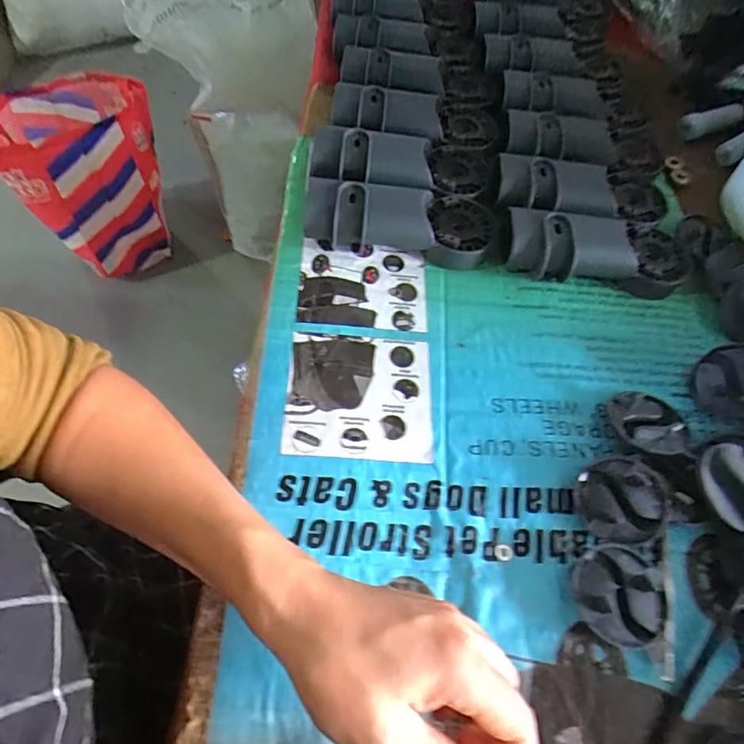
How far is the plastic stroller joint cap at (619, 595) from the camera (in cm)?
30.3
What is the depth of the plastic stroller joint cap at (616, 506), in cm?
33.1
